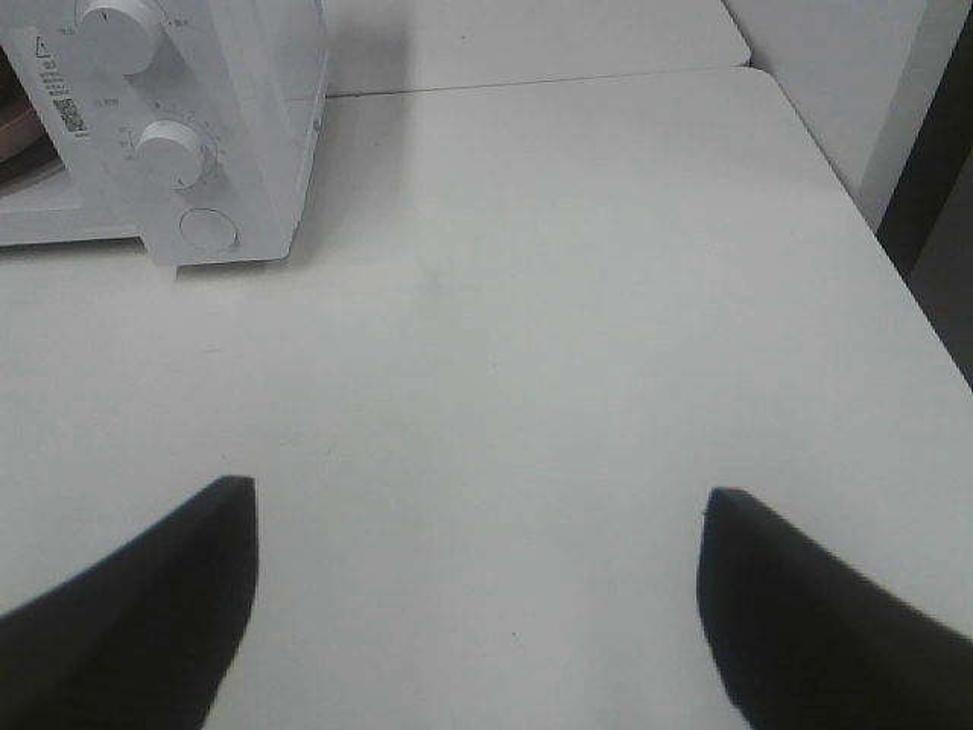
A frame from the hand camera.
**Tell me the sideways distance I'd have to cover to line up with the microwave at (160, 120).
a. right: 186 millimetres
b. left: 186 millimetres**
b

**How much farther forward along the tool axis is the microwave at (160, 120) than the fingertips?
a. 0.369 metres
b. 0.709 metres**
a

